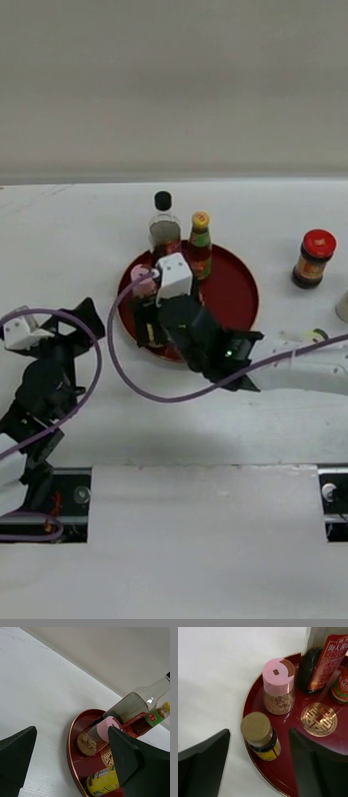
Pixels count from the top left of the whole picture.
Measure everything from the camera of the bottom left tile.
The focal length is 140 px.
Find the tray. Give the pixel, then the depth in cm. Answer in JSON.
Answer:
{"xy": [85, 761], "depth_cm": 33.2}

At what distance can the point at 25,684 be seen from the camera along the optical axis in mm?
358

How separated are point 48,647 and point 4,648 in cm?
18.9

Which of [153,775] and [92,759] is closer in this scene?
[153,775]

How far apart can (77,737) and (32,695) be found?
16.0 centimetres

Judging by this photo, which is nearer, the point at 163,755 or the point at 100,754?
the point at 163,755

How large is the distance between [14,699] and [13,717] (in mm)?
48

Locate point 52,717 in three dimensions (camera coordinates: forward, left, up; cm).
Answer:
(35.2, 8.3, -1.5)

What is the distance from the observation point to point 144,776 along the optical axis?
2.89 inches

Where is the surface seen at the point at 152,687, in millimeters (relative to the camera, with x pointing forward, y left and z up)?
(308, -146, 52)

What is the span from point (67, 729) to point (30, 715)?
0.100 m

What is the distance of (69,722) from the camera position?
378 millimetres

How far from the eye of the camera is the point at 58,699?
1.323 feet

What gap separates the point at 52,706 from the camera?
0.374 metres

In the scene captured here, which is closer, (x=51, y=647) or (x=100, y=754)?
(x=100, y=754)

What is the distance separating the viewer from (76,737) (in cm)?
35.5

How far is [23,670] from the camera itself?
0.381 meters

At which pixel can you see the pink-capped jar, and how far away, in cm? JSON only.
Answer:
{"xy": [98, 737], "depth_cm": 30.0}

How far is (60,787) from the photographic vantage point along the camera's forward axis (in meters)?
0.266
